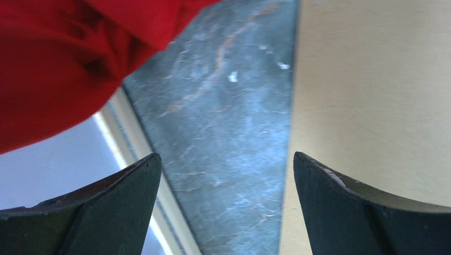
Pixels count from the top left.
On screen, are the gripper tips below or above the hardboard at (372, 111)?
below

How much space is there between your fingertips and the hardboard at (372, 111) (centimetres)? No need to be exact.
13

